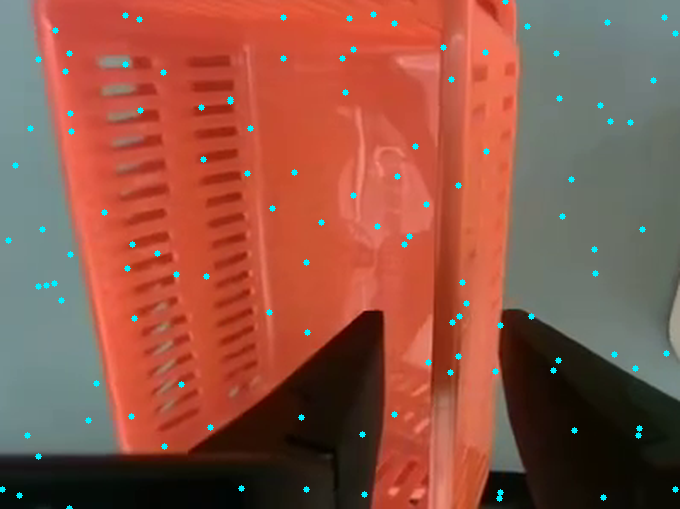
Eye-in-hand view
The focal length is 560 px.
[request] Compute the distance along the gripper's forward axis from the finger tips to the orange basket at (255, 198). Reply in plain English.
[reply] 3 inches ahead.
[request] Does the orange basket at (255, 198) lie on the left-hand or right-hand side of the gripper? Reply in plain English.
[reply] Left, no doubt.
